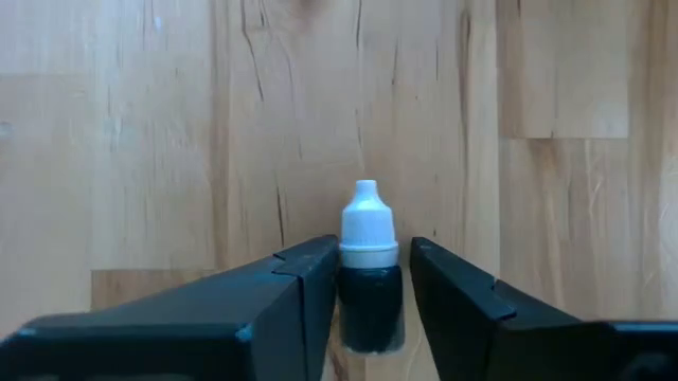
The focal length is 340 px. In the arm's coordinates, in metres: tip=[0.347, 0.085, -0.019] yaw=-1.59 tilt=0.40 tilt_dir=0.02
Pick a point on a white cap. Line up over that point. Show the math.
White cap: at (369, 264)
Where the gripper would land: (377, 249)
Error right in the picture ≈ -0.004 m
Error up in the picture ≈ 0.000 m
Picture right, in the arm's axes = (cos(yaw), sin(yaw)) = (cos(-1.59), sin(-1.59)) = (-0.019, -1.000)
Picture up, in the arm's axes = (-sin(yaw), cos(yaw)) = (1.000, -0.019)
Move = error right × picture right + error up × picture up = -0.004 × (-0.019, -1.000) + 0.000 × (1.000, -0.019) = (0.000, 0.004) m
New position = tip + move = (0.347, 0.085) + (0.000, 0.004) = (0.347, 0.089) m
Length of the move = √(0.000² + 0.004²) = 0.004 m
Already lined up (within 0.02 m)? 0.004 < 0.02, so yes
